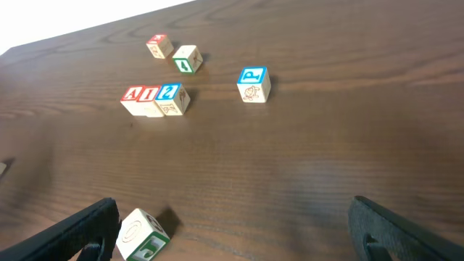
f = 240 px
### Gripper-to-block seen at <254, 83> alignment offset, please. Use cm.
right: 2.6 centimetres, up: 0.9 centimetres

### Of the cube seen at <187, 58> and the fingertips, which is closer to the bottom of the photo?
the fingertips

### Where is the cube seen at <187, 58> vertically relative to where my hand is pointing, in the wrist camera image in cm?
up: 2.3 centimetres

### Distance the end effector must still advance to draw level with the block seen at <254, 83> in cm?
18.8 centimetres

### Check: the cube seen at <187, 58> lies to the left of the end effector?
yes

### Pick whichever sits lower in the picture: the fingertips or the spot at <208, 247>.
the spot at <208, 247>

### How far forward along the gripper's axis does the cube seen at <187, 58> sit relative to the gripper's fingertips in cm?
28.2 centimetres

